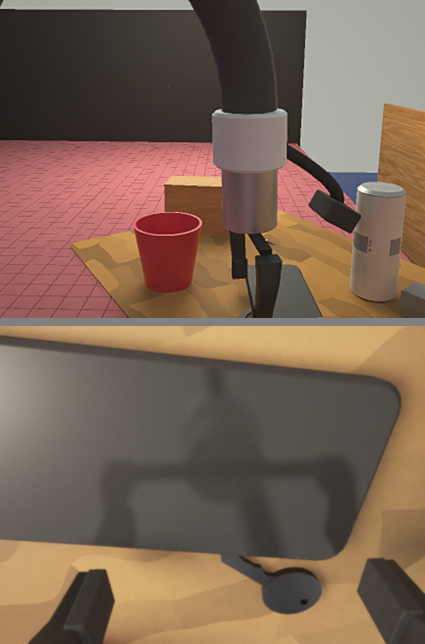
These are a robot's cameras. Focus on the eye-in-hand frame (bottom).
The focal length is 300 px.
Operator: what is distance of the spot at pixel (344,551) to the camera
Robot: approximately 13.2 cm
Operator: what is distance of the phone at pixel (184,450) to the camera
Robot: approximately 9.9 cm
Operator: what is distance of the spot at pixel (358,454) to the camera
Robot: approximately 10.0 cm
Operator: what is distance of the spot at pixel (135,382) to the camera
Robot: approximately 8.8 cm
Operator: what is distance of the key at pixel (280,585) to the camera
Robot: approximately 13.6 cm
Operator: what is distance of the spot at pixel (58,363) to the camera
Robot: approximately 8.5 cm
